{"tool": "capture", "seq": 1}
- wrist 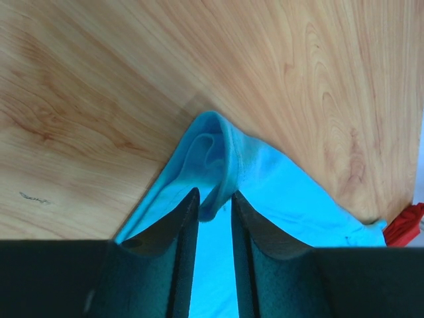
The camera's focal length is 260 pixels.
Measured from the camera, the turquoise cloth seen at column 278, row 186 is 9.0 inches away.
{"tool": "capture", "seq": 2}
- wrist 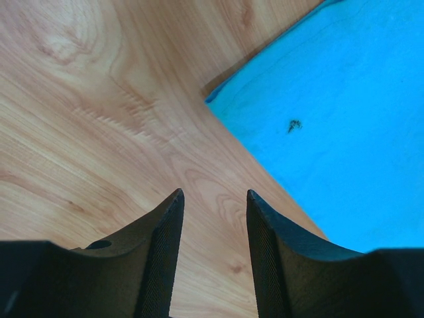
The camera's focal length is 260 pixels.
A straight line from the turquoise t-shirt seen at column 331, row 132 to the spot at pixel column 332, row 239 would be 6.9 inches long.
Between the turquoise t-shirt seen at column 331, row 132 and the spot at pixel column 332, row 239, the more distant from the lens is the spot at pixel column 332, row 239.
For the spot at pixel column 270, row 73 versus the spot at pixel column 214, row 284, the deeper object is the spot at pixel column 214, row 284.
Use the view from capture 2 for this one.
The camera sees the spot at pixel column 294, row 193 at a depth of 10.0 inches.
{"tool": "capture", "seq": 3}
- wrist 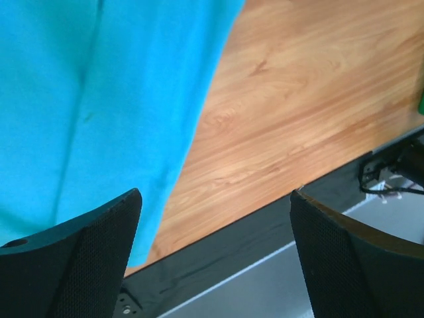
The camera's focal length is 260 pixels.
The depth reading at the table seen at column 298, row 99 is 12.3 inches.
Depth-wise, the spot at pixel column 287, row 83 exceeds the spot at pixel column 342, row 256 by 8.1 inches.
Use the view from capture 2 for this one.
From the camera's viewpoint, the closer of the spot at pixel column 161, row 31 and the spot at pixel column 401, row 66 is the spot at pixel column 161, row 31.
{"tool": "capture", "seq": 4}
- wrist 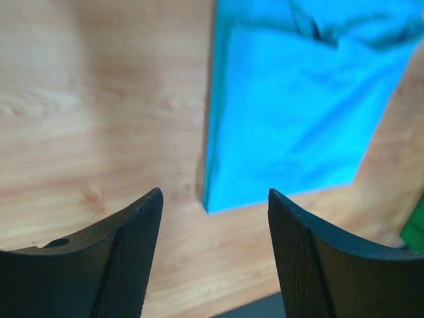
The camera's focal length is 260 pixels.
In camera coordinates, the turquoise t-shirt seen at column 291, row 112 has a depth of 10.2 inches.
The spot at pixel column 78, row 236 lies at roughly 3.1 inches from the camera.
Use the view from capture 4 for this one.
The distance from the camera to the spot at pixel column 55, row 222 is 9.3 inches.
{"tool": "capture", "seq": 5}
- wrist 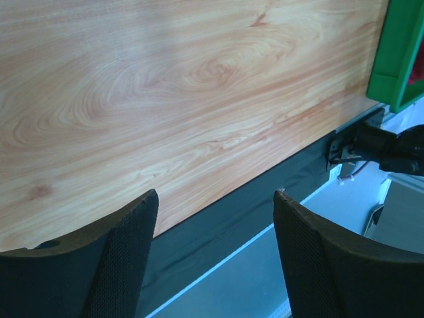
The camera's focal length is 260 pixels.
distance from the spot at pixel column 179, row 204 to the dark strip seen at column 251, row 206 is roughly 5.4 inches
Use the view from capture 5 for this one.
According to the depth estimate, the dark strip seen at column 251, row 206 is 15.7 inches from the camera.
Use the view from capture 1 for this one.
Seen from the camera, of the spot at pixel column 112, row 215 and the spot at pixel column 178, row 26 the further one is the spot at pixel column 112, row 215.
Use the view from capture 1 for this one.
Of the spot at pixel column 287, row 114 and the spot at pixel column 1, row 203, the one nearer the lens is the spot at pixel column 1, row 203.
